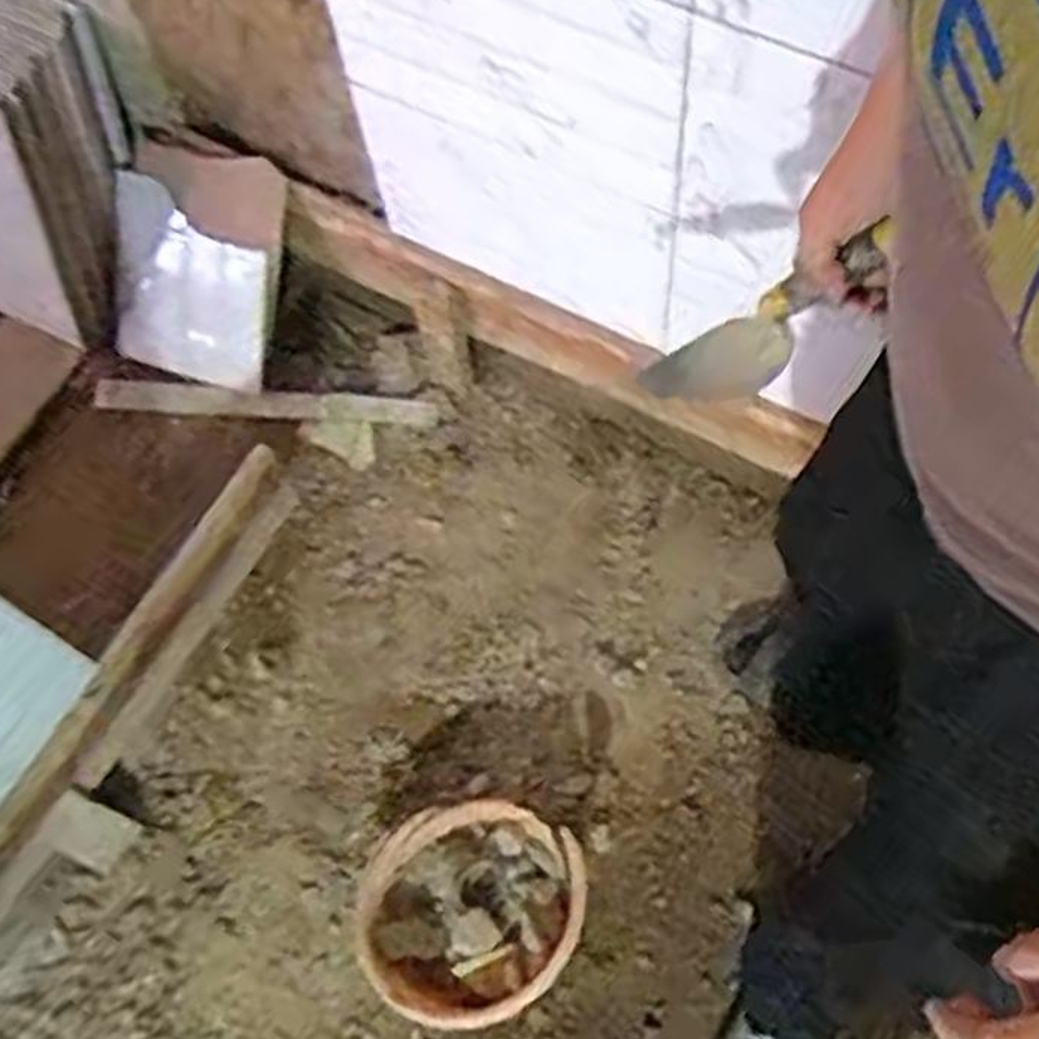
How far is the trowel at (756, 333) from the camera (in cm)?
85.7
